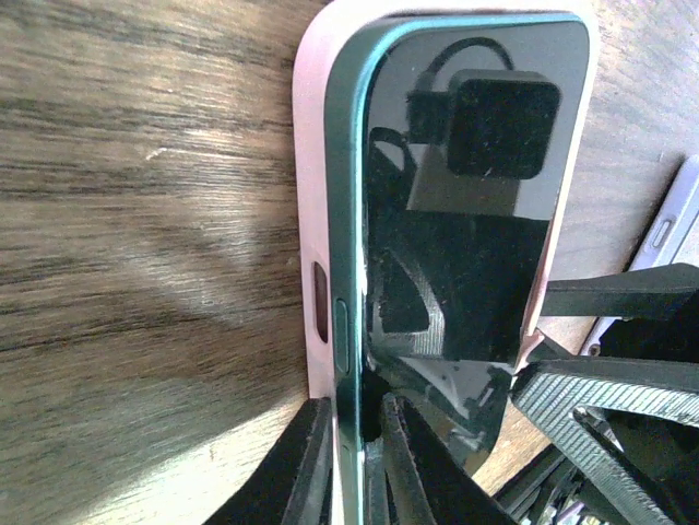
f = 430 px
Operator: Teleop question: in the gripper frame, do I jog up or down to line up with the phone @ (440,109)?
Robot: up
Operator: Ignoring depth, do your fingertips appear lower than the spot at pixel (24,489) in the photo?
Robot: no
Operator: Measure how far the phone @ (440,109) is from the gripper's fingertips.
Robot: roughly 7 centimetres
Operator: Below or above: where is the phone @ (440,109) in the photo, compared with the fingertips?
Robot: above
